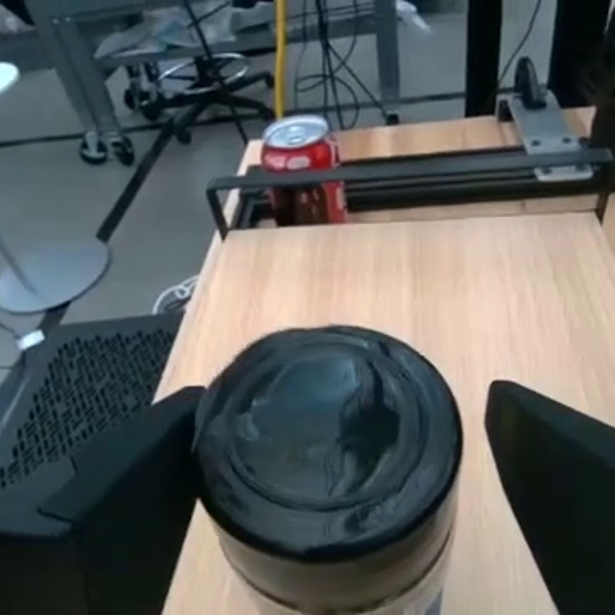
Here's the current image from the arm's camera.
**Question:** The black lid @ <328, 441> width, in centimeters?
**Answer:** approximately 4 centimeters

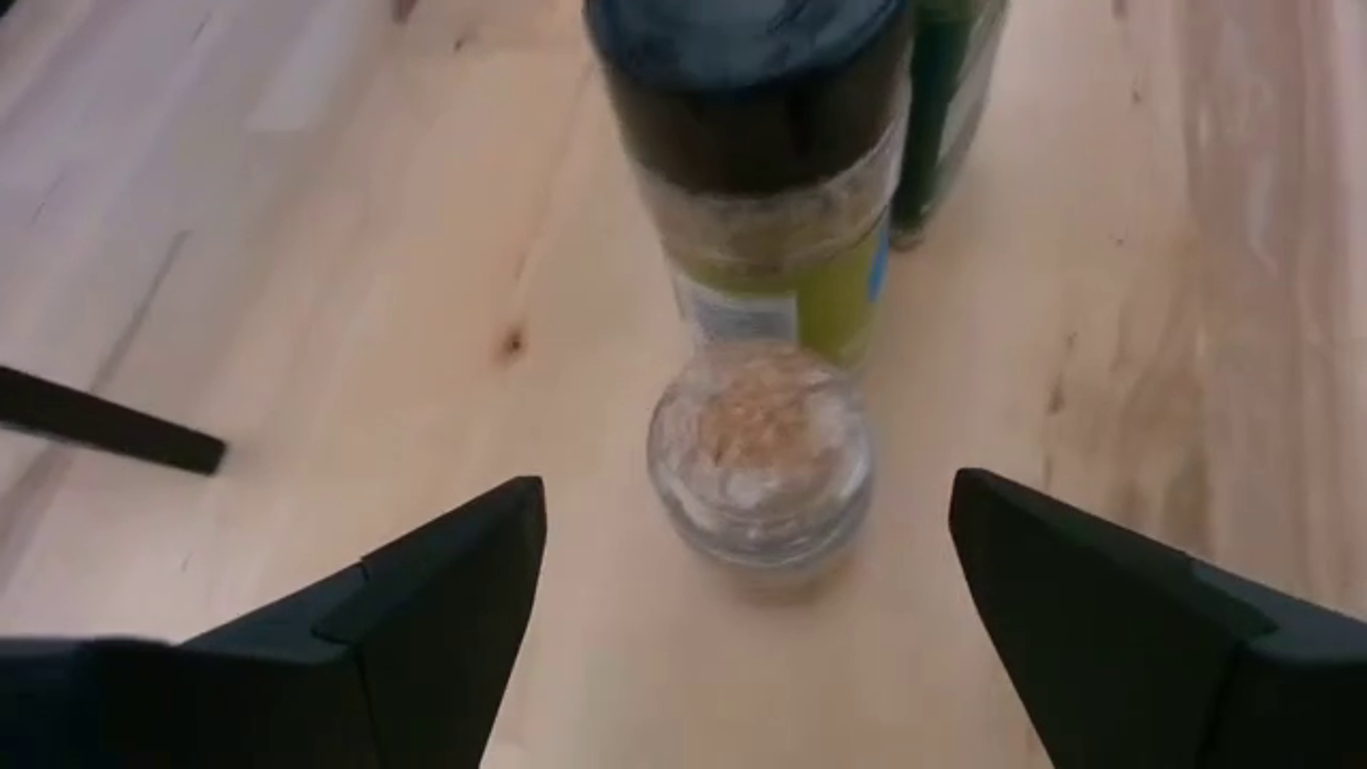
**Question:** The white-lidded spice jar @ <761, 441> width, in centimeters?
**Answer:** approximately 4 centimeters

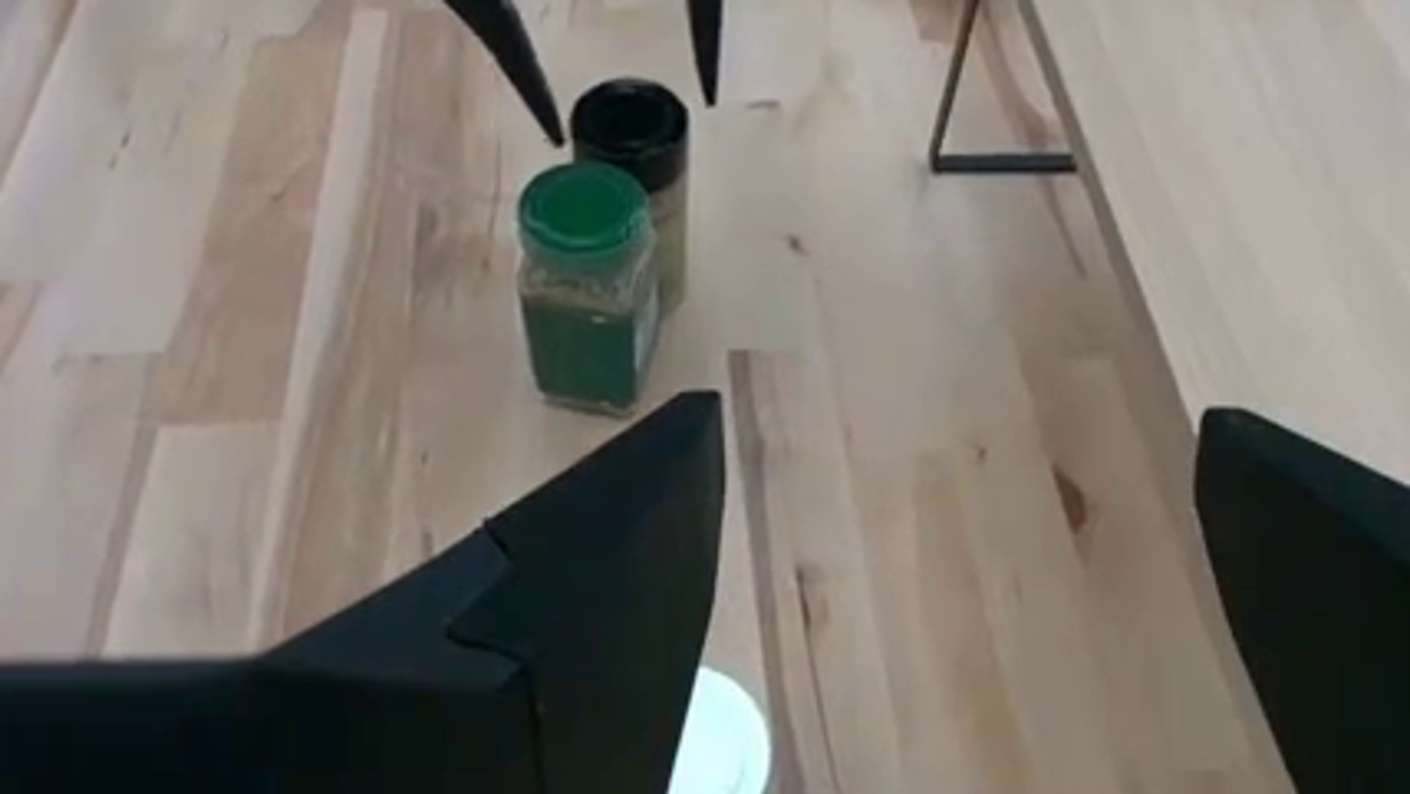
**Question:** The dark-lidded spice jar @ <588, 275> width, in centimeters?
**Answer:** approximately 5 centimeters

